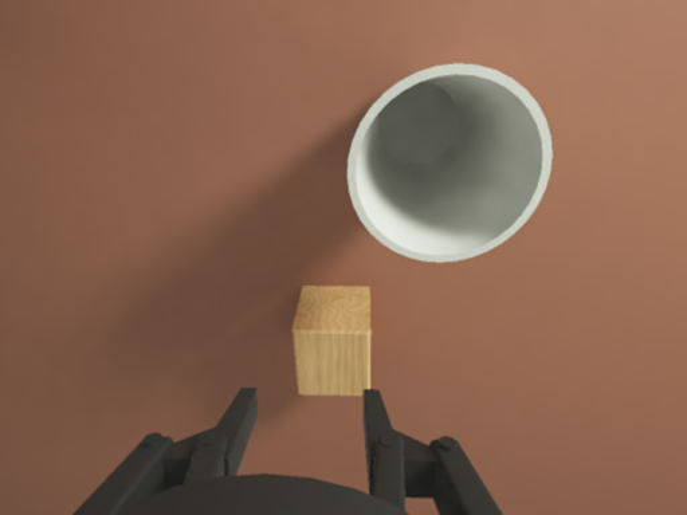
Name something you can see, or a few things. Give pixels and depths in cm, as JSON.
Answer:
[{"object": "block", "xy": [333, 339], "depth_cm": 24.2}, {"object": "cup", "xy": [450, 162], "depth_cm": 22.6}]

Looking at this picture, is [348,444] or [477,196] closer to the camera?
[477,196]

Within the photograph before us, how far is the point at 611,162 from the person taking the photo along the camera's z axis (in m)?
0.240

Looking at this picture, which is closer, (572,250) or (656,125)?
(656,125)

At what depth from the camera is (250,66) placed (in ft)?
0.741

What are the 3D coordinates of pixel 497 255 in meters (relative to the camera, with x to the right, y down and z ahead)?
(0.097, -0.001, 0.270)

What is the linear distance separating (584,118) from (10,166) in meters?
0.333

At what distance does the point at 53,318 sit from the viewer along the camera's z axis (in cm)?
30.9

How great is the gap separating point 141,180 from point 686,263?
0.340 m

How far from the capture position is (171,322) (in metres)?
0.306

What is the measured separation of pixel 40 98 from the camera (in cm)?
23.8

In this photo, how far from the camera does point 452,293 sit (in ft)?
0.932

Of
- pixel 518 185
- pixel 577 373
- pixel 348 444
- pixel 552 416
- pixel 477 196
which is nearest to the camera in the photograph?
pixel 518 185

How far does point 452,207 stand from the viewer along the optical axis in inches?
7.59

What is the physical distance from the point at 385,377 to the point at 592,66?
0.769 ft

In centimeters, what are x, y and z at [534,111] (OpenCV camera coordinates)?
(6.2, -4.7, 13.9)

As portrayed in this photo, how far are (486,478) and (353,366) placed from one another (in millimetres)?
208

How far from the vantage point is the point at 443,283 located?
0.922 feet
